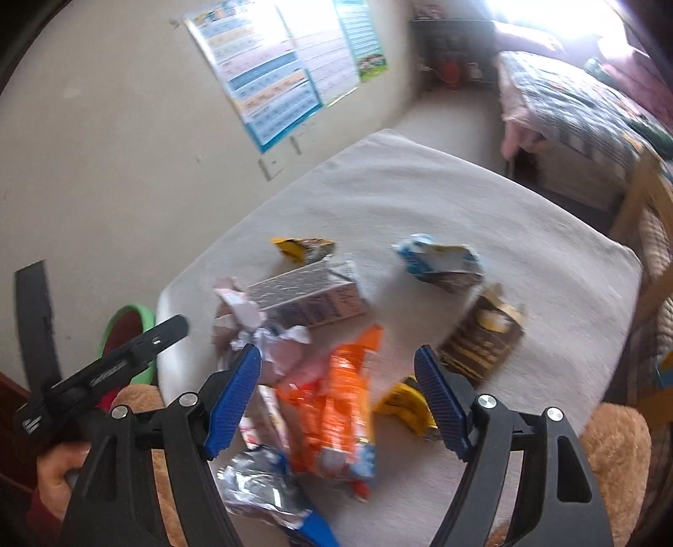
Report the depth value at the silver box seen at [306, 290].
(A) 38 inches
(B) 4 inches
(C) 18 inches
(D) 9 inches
D
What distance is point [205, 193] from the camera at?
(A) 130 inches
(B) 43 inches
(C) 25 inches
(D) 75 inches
C
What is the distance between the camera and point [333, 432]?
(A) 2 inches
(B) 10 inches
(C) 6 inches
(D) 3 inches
C
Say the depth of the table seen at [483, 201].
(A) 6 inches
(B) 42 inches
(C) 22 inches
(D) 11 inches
D
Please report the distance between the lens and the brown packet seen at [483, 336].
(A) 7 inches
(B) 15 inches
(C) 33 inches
A
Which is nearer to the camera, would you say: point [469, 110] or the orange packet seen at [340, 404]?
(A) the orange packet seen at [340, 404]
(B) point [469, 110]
A
